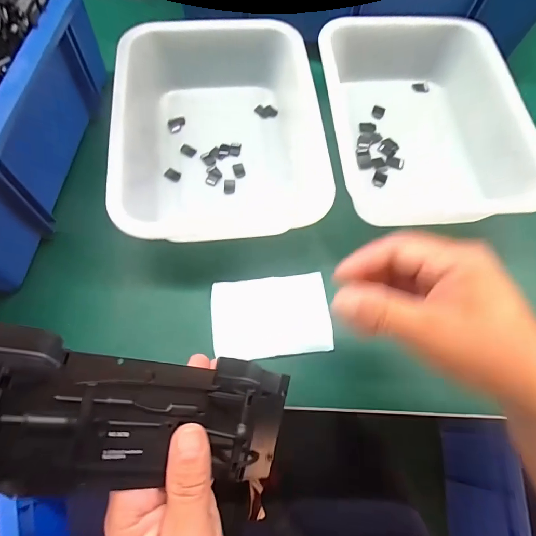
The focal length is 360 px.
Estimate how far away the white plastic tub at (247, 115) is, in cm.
35.7
